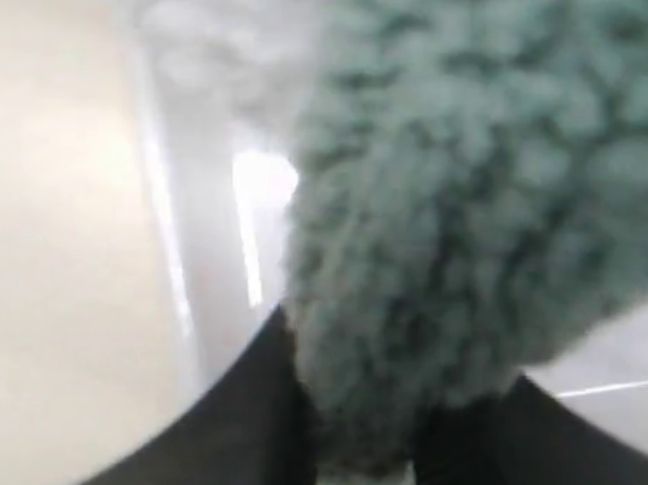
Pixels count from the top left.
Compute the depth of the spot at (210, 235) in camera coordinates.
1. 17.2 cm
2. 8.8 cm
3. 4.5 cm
1. 17.2 cm
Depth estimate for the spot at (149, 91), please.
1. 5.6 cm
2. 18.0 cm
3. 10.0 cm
2. 18.0 cm
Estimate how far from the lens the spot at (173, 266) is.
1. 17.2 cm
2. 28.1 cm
1. 17.2 cm
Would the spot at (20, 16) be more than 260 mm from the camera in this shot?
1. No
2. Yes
1. No
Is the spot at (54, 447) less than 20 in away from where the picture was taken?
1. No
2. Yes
2. Yes
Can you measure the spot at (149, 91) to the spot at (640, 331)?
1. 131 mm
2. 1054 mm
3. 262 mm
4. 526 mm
1. 131 mm
